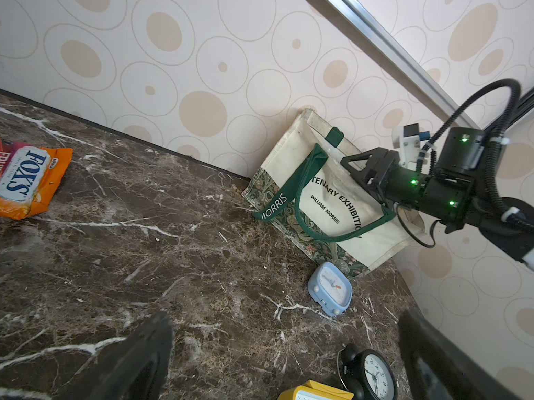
The physical width of the blue alarm clock comes out to 9.7 cm.
The blue alarm clock at (330,287) and the orange candy packet at (15,173) sit about 53.9 cm from each other.
